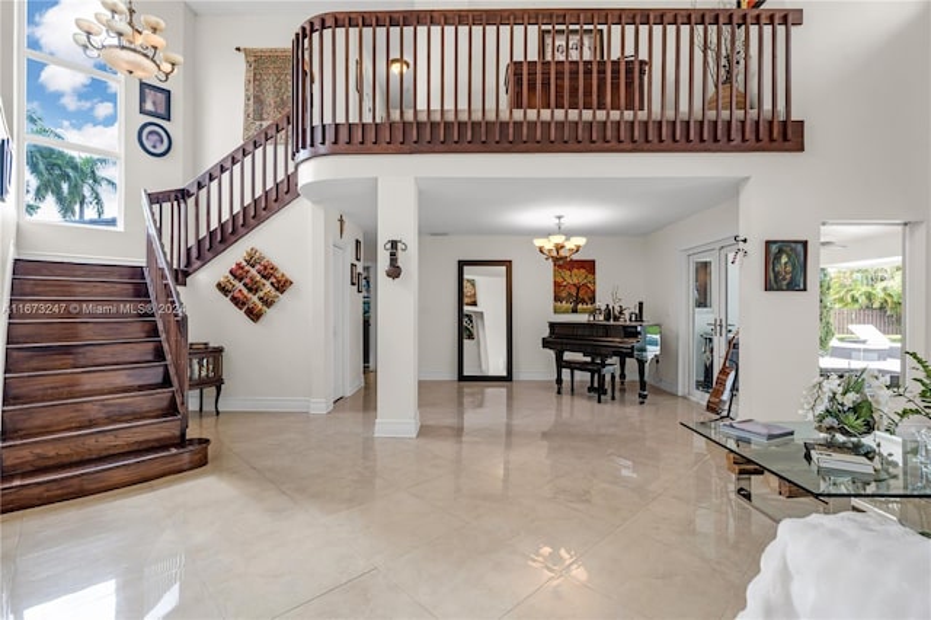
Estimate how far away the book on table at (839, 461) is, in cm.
173.9
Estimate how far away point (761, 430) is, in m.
2.148
